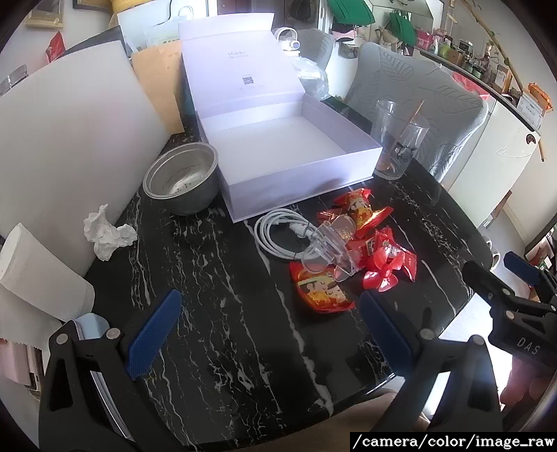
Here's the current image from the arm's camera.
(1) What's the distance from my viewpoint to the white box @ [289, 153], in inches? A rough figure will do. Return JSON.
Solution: {"value_in": 13}
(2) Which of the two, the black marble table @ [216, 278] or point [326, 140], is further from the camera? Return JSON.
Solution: {"value": "point [326, 140]"}
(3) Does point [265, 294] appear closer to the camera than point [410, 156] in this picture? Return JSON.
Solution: {"value": true}
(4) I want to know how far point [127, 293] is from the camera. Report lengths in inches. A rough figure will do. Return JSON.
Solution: {"value_in": 8}
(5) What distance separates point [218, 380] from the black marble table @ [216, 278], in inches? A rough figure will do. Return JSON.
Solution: {"value_in": 4}
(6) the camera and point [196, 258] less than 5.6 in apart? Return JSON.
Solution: {"value": false}
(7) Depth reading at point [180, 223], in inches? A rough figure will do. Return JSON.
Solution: {"value_in": 10}
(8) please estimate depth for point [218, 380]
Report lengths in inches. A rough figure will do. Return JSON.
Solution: {"value_in": 6}
